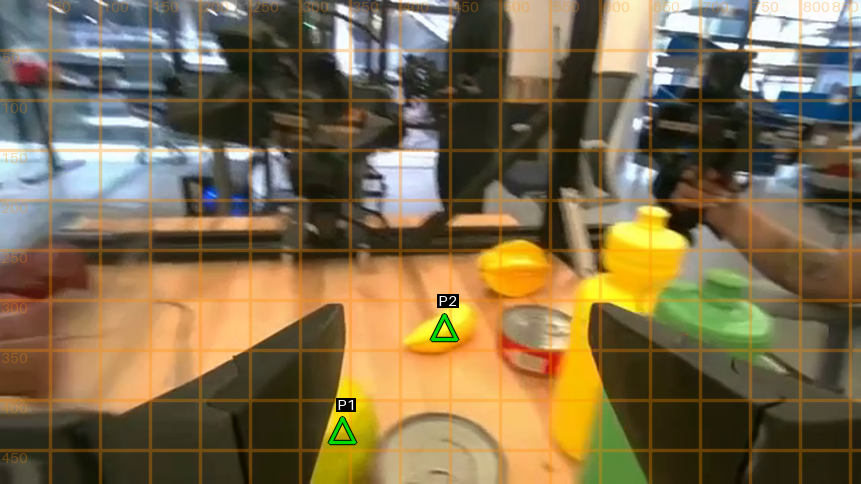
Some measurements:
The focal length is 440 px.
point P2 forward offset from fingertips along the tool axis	11.7 inches
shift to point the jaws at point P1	Left 2.7 inches / down 5.8 inches
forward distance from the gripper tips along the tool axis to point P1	4.7 inches
